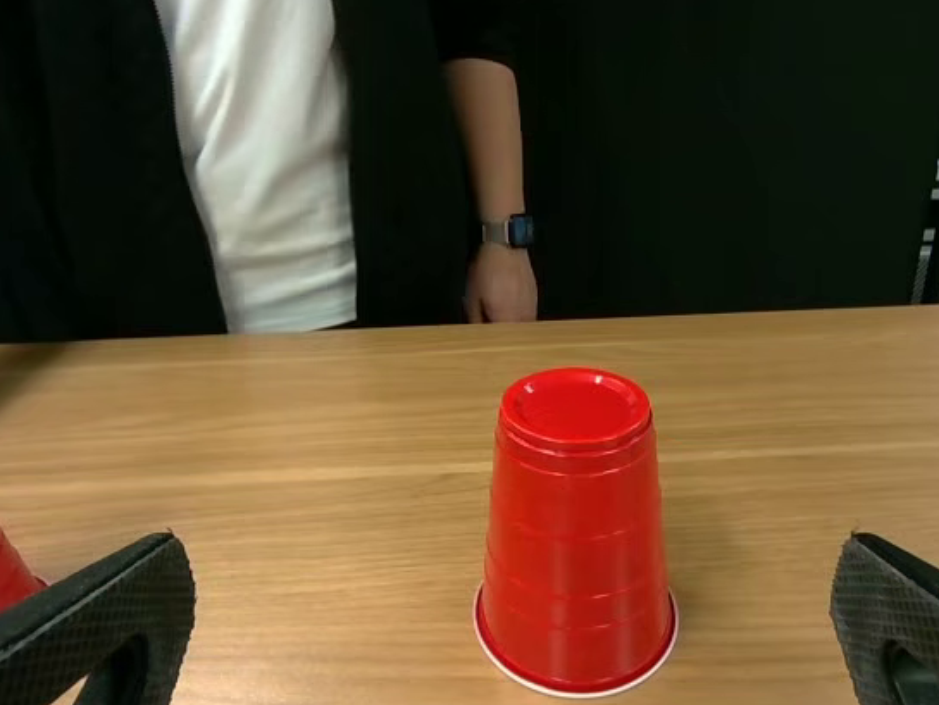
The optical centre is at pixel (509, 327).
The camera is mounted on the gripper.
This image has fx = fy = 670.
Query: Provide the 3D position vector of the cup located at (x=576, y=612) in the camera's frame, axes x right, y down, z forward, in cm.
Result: (2.7, 11.6, 27.0)
